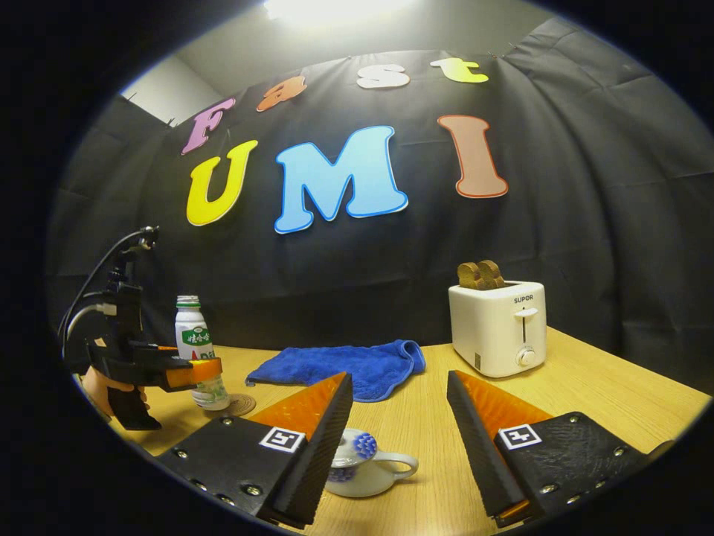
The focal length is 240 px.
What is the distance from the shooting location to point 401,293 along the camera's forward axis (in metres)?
0.585

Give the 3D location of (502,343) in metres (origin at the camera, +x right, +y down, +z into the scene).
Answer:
(0.215, 0.130, 0.291)

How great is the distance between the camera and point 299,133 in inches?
24.97

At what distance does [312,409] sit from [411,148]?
69.7 cm

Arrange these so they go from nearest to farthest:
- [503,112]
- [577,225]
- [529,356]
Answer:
1. [529,356]
2. [577,225]
3. [503,112]

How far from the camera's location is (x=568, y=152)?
14.82 inches

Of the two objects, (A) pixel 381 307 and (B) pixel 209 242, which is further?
(B) pixel 209 242

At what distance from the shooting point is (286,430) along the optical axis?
0.227 ft

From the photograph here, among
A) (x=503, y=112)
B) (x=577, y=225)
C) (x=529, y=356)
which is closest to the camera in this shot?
(x=529, y=356)

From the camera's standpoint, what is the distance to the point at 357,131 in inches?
23.87

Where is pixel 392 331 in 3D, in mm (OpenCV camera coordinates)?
(89, 187, 589)

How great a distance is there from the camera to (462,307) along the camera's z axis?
0.409 metres

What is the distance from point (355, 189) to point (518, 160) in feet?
1.716

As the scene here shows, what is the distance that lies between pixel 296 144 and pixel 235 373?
741mm

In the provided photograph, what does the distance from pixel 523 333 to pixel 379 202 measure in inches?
18.58

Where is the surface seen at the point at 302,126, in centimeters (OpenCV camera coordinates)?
(-19.9, -52.3, 63.6)

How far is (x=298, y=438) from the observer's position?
6.4cm

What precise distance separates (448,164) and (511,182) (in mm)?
200

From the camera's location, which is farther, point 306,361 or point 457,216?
point 457,216

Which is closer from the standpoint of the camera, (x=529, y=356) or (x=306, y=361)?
(x=529, y=356)

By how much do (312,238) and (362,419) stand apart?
1.596 ft

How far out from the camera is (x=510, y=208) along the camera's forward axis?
21.59 inches

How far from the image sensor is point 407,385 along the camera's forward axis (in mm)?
361
